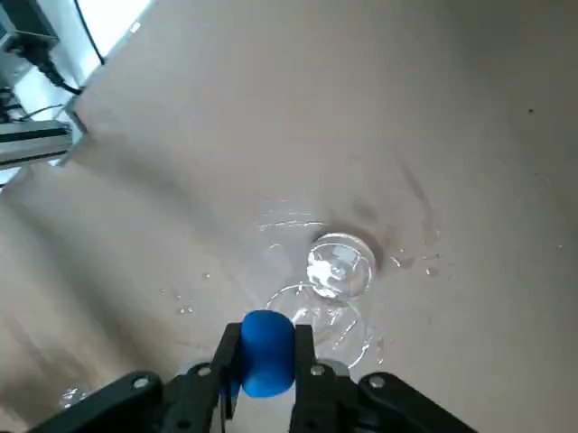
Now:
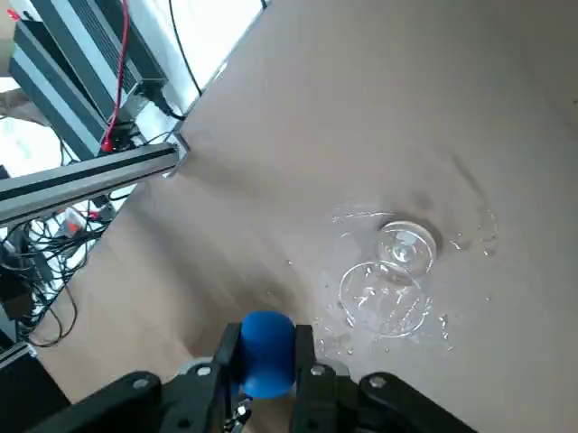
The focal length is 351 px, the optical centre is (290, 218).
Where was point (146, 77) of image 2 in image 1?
[24, 29]
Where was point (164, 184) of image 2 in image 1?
[52, 174]
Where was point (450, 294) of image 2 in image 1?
[388, 317]
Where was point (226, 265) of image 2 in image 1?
[130, 277]
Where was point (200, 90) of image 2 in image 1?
[102, 58]
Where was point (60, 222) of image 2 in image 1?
out of view
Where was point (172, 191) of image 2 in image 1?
[62, 184]
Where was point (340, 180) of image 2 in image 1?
[271, 182]
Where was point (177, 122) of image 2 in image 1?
[71, 96]
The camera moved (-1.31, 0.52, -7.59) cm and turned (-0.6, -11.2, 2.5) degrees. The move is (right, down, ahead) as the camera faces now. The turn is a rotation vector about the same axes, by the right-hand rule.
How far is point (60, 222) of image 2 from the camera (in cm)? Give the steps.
Match in image 1: out of view, so can't triangulate
Depth: about 82.8 cm
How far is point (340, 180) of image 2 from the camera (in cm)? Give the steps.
Match in image 1: (271, 182)
Lens distortion: small
With the camera's turn undone = (271, 182) rotated by (0.6, 11.2, -2.5) degrees = (338, 177)
Parallax in y = 177 - 180 = -3 px, too small to triangulate
Depth: about 46.8 cm
